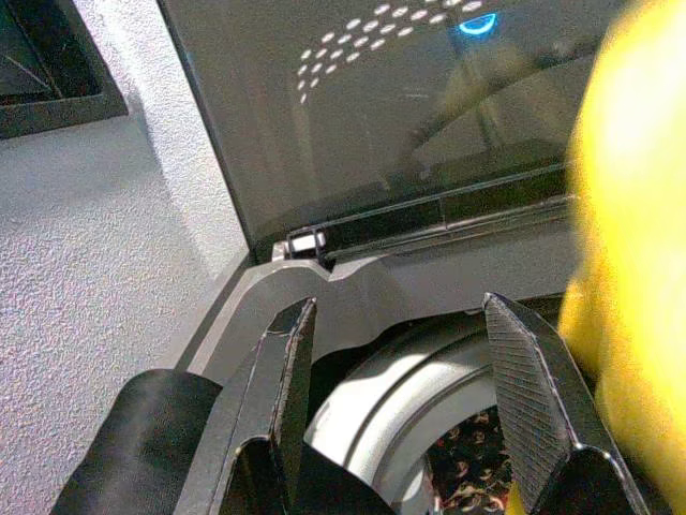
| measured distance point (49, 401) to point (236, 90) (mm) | 286 |
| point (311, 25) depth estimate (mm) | 306 |
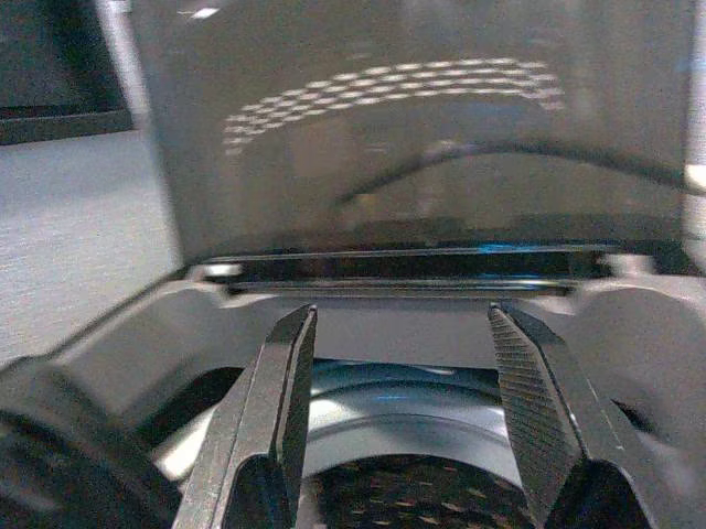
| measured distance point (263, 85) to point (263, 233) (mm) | 132 |
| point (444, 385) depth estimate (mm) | 444 |
